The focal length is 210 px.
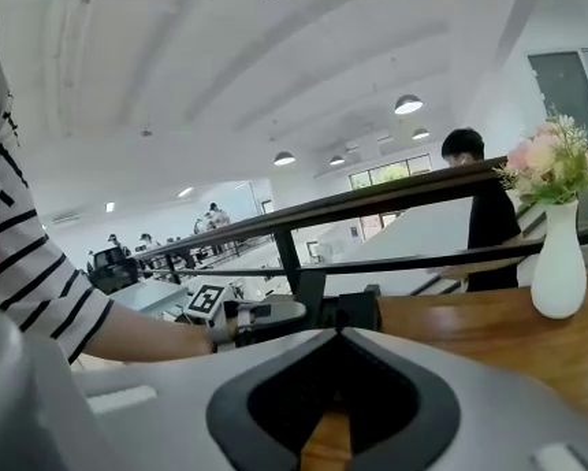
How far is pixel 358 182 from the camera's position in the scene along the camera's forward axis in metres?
6.174

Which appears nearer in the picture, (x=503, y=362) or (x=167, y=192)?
(x=503, y=362)

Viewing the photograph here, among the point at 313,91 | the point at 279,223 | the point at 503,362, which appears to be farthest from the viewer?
the point at 313,91

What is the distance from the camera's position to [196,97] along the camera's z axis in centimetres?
376.0

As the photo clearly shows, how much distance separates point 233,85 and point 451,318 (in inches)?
193.51

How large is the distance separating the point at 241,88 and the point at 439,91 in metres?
4.743

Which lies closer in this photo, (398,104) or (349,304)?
(349,304)

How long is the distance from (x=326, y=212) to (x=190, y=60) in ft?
13.460

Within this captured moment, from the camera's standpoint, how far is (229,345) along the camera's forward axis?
0.922ft

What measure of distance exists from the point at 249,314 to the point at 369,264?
451 millimetres

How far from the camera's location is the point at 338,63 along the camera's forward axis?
3.385 metres

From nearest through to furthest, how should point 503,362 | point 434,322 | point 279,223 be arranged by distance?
point 503,362, point 434,322, point 279,223

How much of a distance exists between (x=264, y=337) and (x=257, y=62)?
4.482 metres

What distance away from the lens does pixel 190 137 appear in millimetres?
4764

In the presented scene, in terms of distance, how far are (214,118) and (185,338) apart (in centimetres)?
548.1

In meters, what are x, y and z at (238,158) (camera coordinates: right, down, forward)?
(-1.552, -2.077, 5.505)

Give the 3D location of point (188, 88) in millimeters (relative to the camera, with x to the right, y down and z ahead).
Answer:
(-2189, -2794, 3446)

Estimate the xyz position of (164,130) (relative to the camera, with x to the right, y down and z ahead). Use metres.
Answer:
(-3.159, -2.407, 4.397)

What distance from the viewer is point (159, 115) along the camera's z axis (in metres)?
3.881

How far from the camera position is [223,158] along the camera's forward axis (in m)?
5.321

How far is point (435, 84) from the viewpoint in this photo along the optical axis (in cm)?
358.4

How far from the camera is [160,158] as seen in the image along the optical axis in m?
4.523

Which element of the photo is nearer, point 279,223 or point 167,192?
point 279,223
